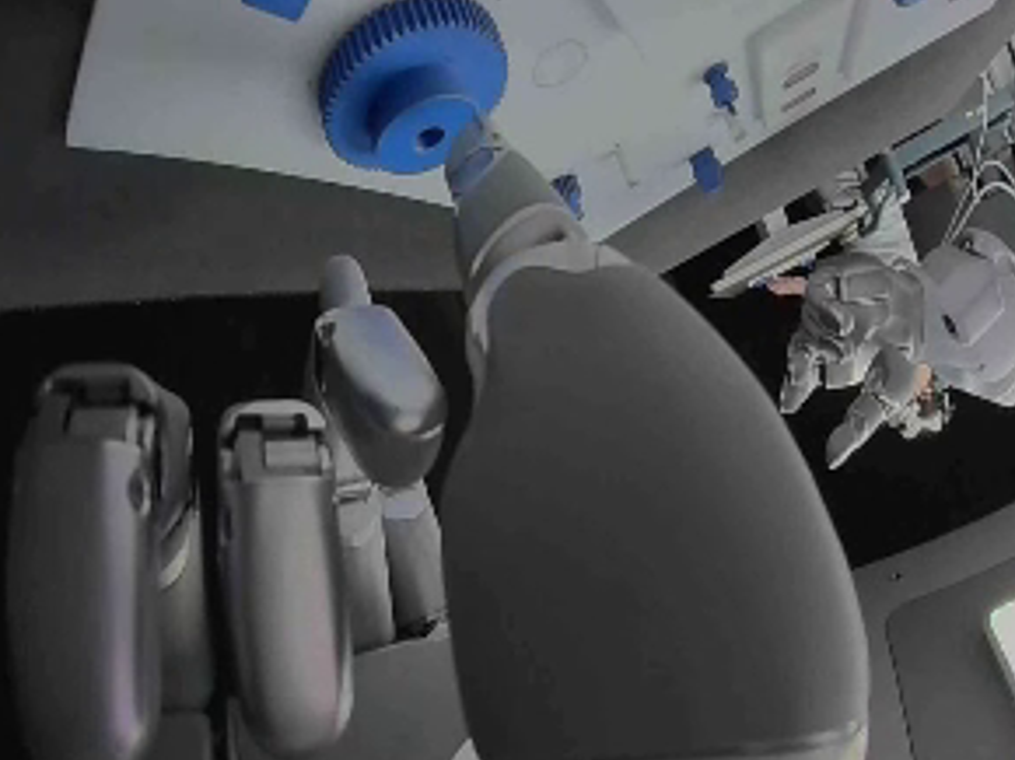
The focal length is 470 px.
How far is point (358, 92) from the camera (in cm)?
12.1
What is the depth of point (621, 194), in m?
0.32
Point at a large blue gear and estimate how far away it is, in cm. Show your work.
Position in the image: (393, 96)
Edge pixels: (341, 155), (479, 7)
Span in the image = sqrt((479 - 341)**2 + (155 - 7)**2) = 202 px
True span ~ 5.5 cm
Distance = focal length * true span / span in the image = 470 * 5.5 / 202 = 12.8 cm
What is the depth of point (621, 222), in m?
0.39
